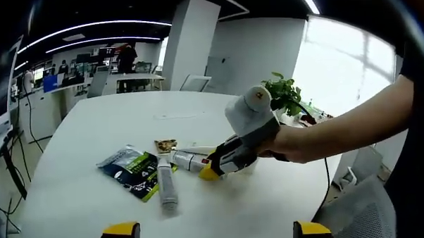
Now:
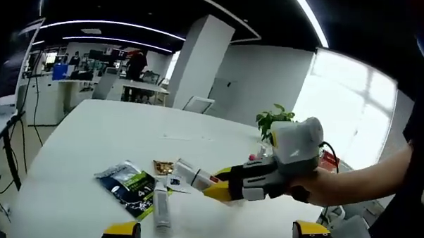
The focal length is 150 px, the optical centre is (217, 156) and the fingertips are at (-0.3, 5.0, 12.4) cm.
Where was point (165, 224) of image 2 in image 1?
[171, 200]
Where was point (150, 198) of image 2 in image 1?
[154, 177]
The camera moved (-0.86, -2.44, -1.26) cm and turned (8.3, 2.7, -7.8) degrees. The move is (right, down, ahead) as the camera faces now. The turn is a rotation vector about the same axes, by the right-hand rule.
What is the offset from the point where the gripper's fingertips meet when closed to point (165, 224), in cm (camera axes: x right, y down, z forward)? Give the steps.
In image 1: (171, 200)
Lens distortion: too large to triangulate
Depth: about 21.7 cm
Right of the camera: about -8.6 cm
Down from the camera: about 11.1 cm
Offset = (right, down, depth) - fingertips = (-8.6, 11.1, 21.7) - (-0.3, 5.0, 12.4) = (-8.3, 6.1, 9.3) cm
Between the fingers? no
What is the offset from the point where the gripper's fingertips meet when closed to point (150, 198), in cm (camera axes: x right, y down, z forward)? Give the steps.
In image 1: (154, 177)
Lens distortion: too large to triangulate
Depth: about 28.1 cm
Right of the camera: about -14.0 cm
Down from the camera: about 8.8 cm
Offset = (right, down, depth) - fingertips = (-14.0, 8.8, 28.1) - (-0.3, 5.0, 12.4) = (-13.7, 3.8, 15.7) cm
Between the fingers? no
